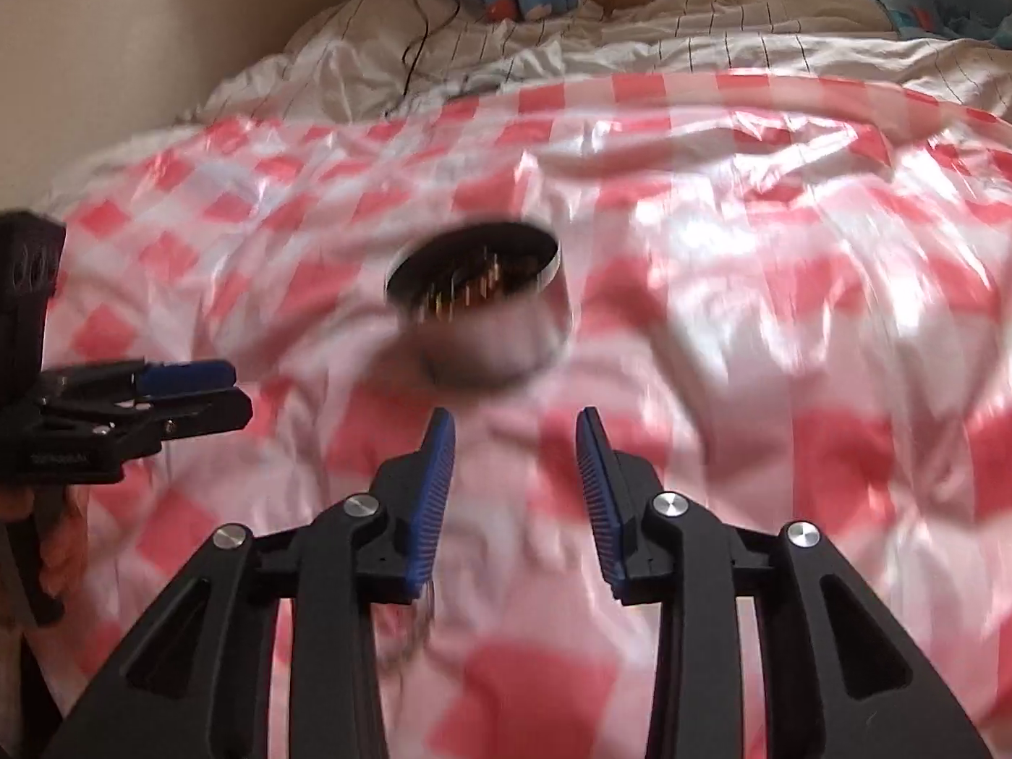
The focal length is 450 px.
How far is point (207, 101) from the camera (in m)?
0.53
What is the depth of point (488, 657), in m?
0.13
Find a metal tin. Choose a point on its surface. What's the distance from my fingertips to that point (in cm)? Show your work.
Where the fingertips would meet: at (519, 436), depth ~ 12.9 cm
Metal tin: at (503, 339), depth ~ 21.6 cm
Ahead = object depth - fingertip depth = 21.6 - 12.9 = 8.7 cm
Right of the fingertips ~ -0.7 cm
Down from the fingertips ~ -2.4 cm
Total distance = sqrt(ahead**2 + right**2 + down**2) = sqrt(8.7**2 + (-0.7)**2 + (-2.4)**2) = 9.1 cm
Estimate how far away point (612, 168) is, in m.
0.35
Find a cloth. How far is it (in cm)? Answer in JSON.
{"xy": [832, 300], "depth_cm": 18.8}
